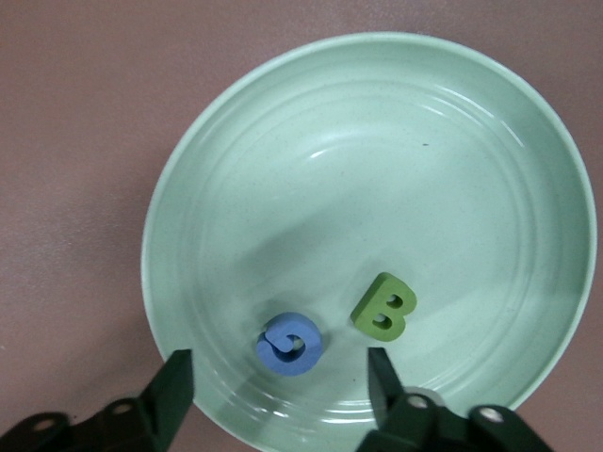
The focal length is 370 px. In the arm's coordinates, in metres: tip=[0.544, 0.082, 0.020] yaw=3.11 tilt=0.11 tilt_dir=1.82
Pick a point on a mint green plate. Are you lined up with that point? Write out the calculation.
Mint green plate: at (369, 154)
Going straight down, the gripper lands at: (280, 342)
Gap right in the image ≈ 0.043 m
Gap up in the image ≈ 0.089 m
Image right, in the arm's axes = (cos(yaw), sin(yaw)) = (cos(3.11), sin(3.11)) = (-1.000, 0.032)
Image up, in the arm's axes = (-sin(yaw), cos(yaw)) = (-0.032, -1.000)
Move = gap right × image right + gap up × image up = 0.043 × (-1.000, 0.032) + 0.089 × (-0.032, -1.000) = (-0.046, -0.088) m
Target = tip + move = (0.544, 0.082) + (-0.046, -0.088) = (0.498, -0.006) m
Length of the move = √((-0.046)² + (-0.088)²) = 0.099 m
Lined up (within 0.02 m)? 0.099 ≥ 0.02, so no
